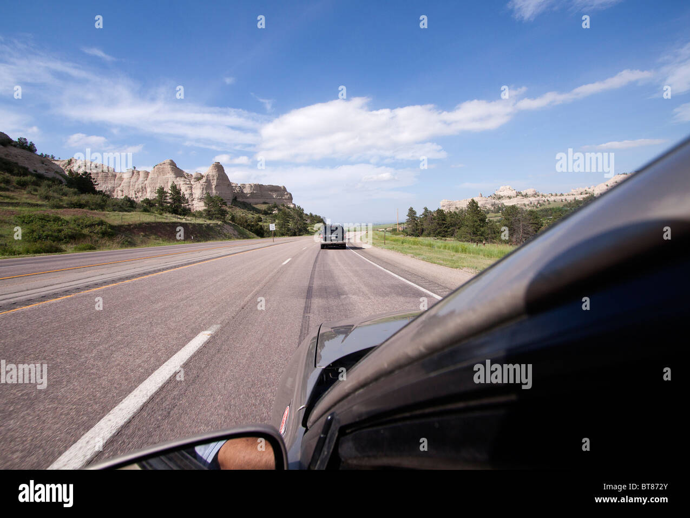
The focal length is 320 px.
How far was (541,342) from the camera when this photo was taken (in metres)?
0.61

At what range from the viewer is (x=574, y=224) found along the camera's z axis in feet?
2.21

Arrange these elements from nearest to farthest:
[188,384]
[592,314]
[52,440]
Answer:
[592,314] < [52,440] < [188,384]

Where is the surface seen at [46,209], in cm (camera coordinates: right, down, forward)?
(-3007, -498, 3224)

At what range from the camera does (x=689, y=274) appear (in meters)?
0.45

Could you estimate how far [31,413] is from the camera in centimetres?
272

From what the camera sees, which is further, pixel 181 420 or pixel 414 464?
pixel 181 420

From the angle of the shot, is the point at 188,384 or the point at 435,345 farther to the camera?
the point at 188,384

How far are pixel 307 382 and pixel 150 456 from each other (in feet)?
2.74

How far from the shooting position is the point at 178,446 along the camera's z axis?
106 centimetres

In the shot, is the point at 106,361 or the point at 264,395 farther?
the point at 106,361

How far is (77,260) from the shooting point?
616 inches

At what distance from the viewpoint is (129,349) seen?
4.17m

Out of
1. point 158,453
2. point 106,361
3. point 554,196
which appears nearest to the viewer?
point 158,453

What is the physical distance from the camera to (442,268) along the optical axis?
44.4 feet

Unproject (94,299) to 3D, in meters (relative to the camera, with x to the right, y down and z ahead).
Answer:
(-5.38, 0.88, 6.88)

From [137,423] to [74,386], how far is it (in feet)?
4.04

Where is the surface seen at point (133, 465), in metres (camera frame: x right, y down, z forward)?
(-0.66, 0.64, 0.99)

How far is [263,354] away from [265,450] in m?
3.02

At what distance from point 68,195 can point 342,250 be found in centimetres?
4133

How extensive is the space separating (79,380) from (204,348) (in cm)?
127

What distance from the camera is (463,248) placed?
22392mm

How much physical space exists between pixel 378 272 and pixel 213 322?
7.64 meters
